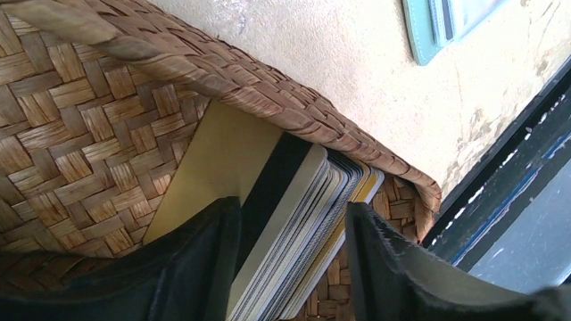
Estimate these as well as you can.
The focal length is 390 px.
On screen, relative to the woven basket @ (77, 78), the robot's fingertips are lower.
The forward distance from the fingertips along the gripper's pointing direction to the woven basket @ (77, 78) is 21 millimetres.
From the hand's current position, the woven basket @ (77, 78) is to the left.
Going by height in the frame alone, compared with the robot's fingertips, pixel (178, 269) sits lower.
